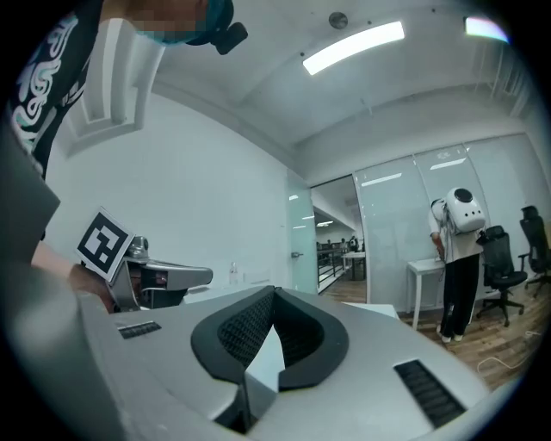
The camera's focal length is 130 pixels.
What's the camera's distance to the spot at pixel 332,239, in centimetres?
417.6
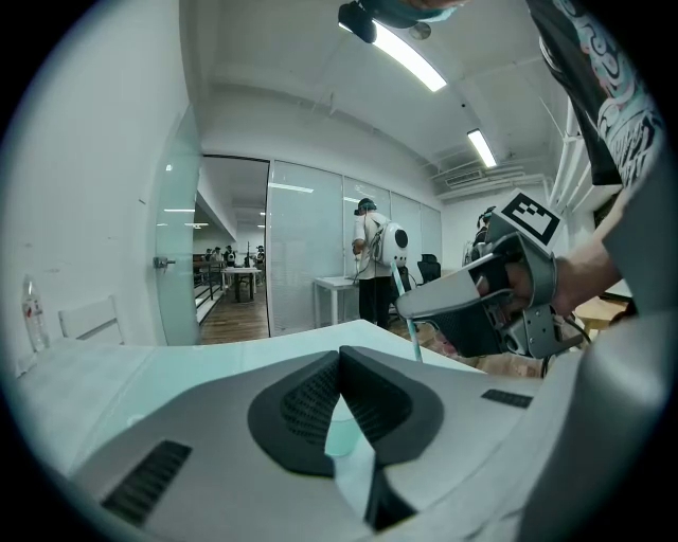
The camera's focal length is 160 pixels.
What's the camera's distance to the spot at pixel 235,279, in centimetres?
313.9
